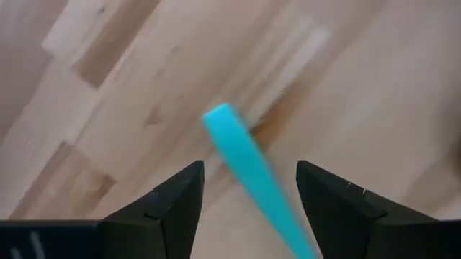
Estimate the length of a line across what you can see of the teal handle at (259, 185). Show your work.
True span ≈ 1.7 cm
Endpoints: (248, 192), (273, 177)
Span in pixels = √((273 − 248)² + (192 − 177)²) = 29 px
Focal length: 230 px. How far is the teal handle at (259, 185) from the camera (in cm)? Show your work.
Depth = focal length × true span ÷ span in pixels = 230 × 1.7 ÷ 29 = 13.5 cm
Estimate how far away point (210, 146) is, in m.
0.146
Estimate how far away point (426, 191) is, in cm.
14.2
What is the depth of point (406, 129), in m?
0.138
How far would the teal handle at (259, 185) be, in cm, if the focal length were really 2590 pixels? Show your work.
Depth = focal length × true span ÷ span in pixels = 2590 × 1.7 ÷ 29 = 151.8 cm
